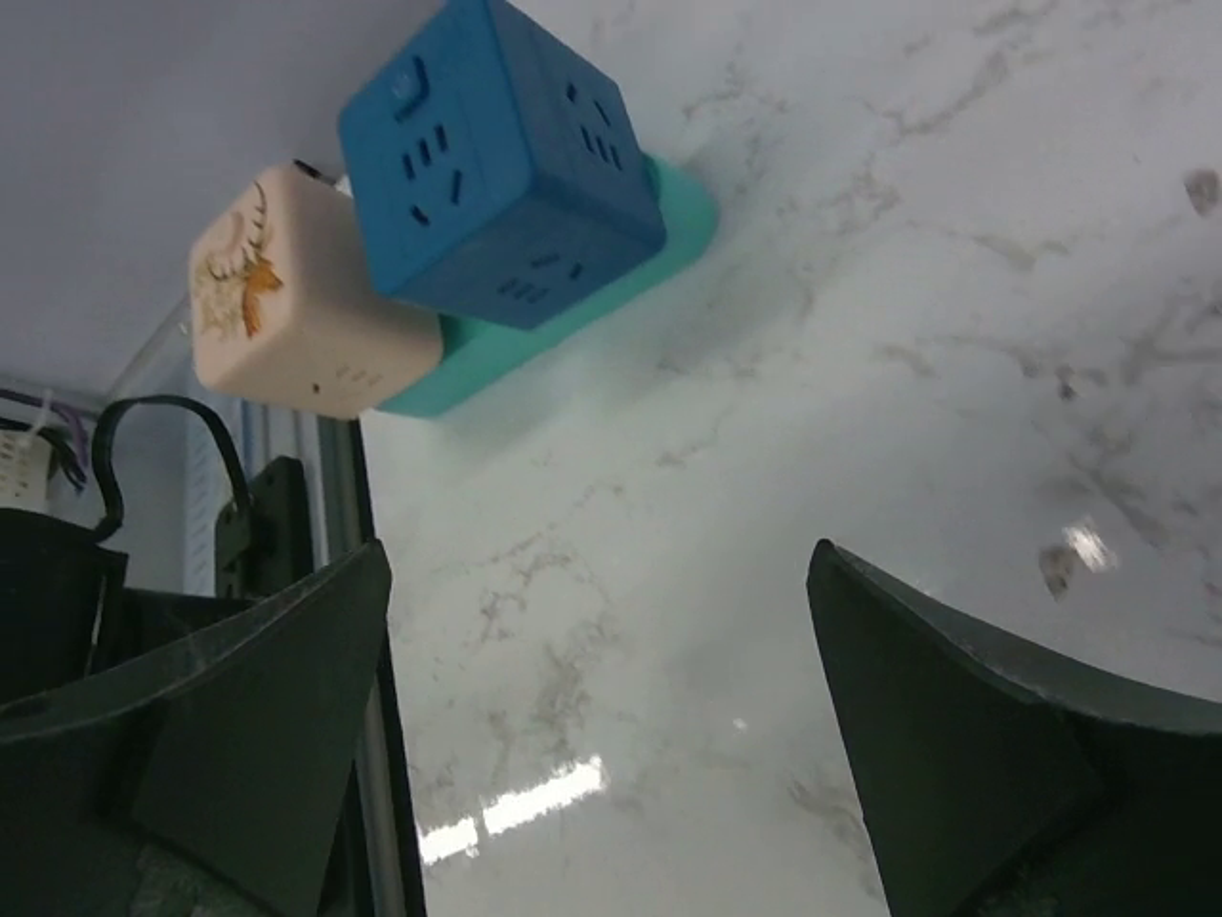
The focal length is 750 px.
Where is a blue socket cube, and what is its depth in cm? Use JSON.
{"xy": [506, 201], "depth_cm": 16.9}
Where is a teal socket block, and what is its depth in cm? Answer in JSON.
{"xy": [485, 352], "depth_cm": 26.4}
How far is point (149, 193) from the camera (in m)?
0.46
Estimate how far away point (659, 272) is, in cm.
24.0
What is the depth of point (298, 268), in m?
0.21
